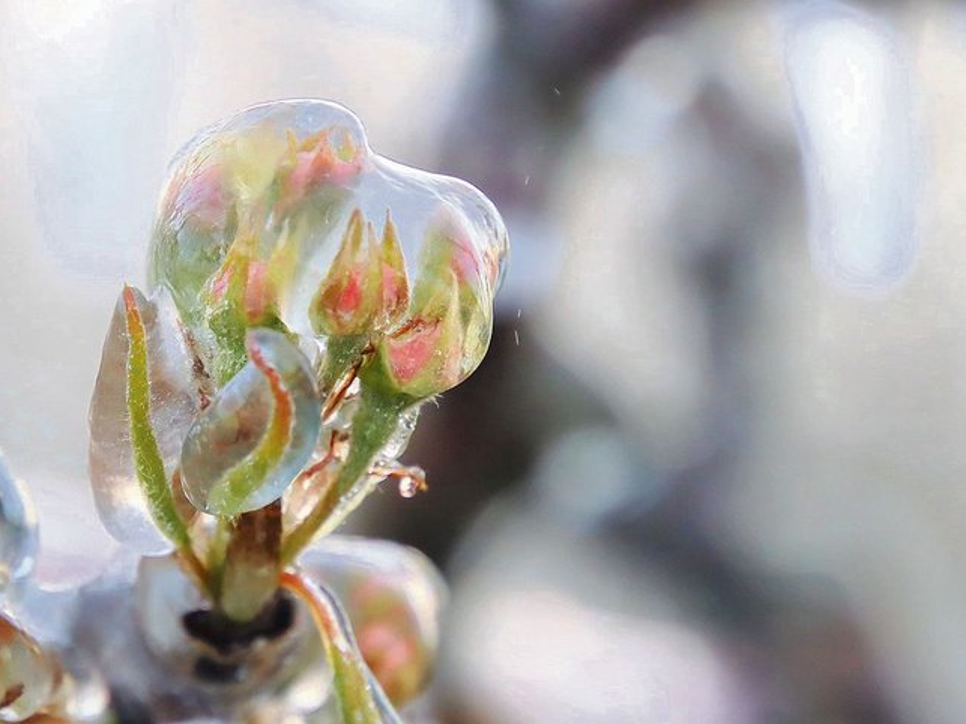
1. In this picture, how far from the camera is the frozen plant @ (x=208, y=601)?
Approximately 15.8 centimetres.
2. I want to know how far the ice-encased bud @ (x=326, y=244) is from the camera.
Approximately 13.8 centimetres.
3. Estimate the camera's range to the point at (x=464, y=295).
Approximately 13.9 centimetres.
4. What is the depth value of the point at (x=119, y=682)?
Approximately 16.6 centimetres.
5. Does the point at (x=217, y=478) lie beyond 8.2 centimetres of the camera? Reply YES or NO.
YES.
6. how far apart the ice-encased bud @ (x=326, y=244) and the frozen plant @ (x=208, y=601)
Approximately 3.1 centimetres.
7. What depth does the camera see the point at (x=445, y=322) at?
Approximately 13.9 centimetres.
